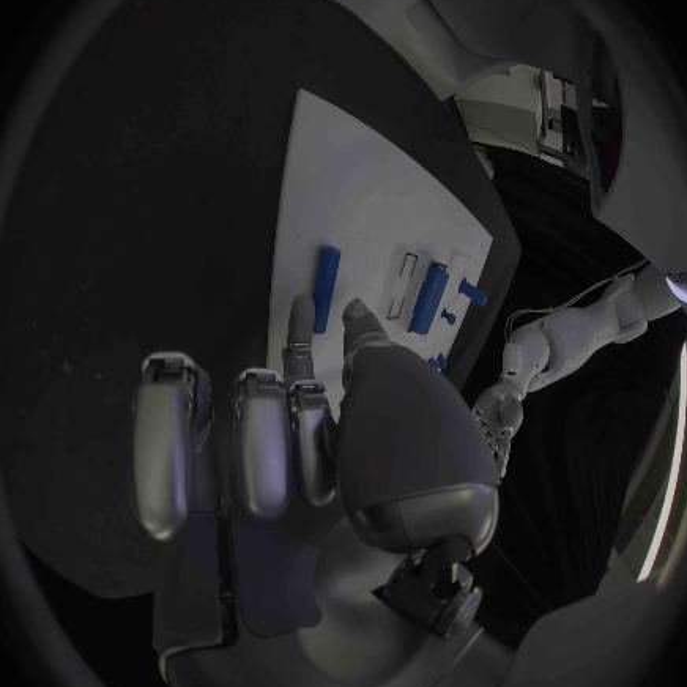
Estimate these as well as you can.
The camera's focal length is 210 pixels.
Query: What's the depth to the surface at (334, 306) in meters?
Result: 0.170
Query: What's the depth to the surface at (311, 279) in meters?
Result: 0.146
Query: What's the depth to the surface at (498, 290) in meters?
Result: 0.503
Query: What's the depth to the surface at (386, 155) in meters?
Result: 0.139
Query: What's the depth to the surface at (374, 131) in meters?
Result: 0.125
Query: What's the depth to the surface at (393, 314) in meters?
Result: 0.209
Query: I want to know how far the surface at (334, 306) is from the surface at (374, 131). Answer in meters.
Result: 0.113
